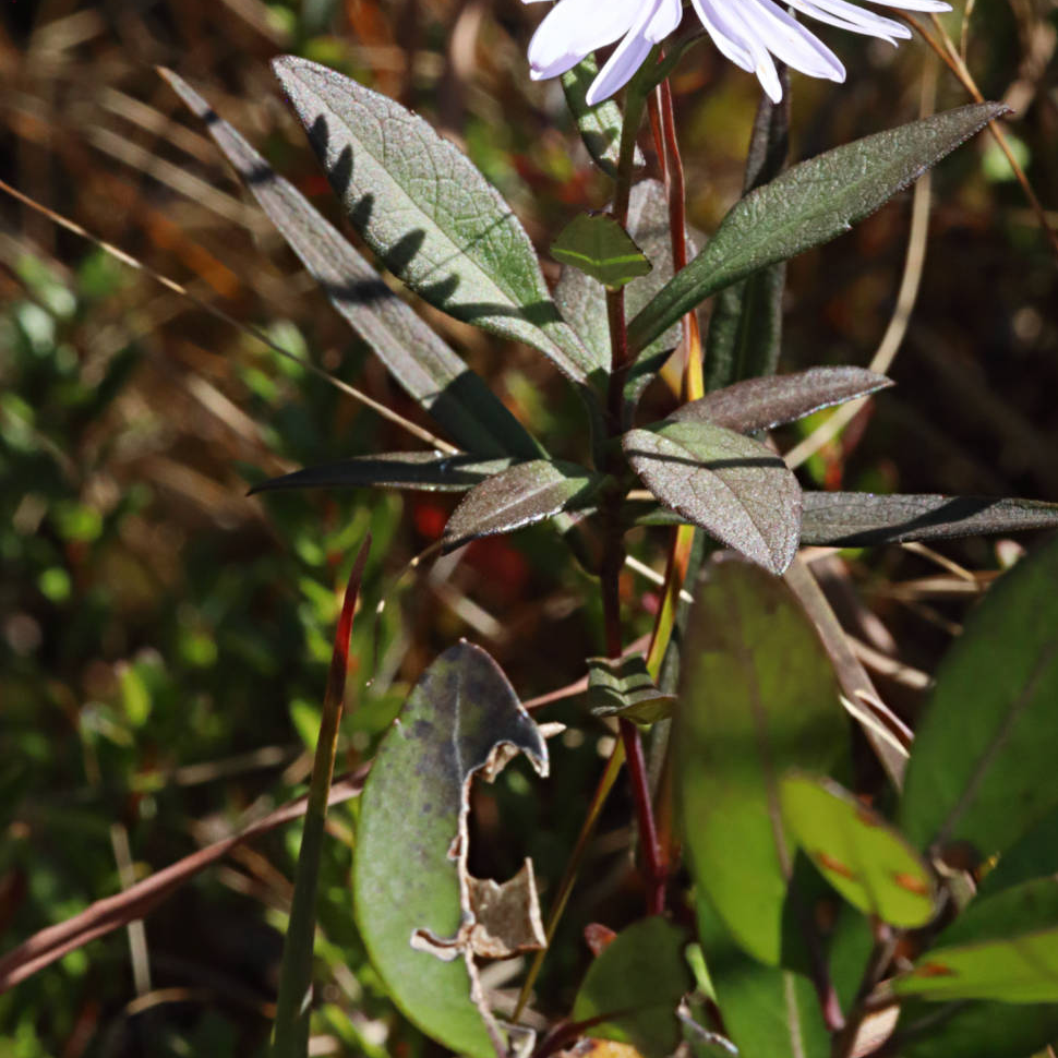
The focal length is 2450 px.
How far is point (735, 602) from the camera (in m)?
0.145
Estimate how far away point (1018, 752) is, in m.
0.148
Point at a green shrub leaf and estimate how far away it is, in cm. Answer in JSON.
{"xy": [1030, 686], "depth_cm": 14.8}
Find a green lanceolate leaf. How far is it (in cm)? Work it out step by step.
Pixel: (434, 843)
Endpoints: (420, 1026), (460, 641)
Size in pixels = √((460 − 420)² + (1026 − 641)²) = 387 px
Physical size ≈ 2.6 cm
Distance from the camera = focal length × physical size / size in pixels = 2450 × 2.6 / 387 = 16.5 cm
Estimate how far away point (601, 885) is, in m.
0.234
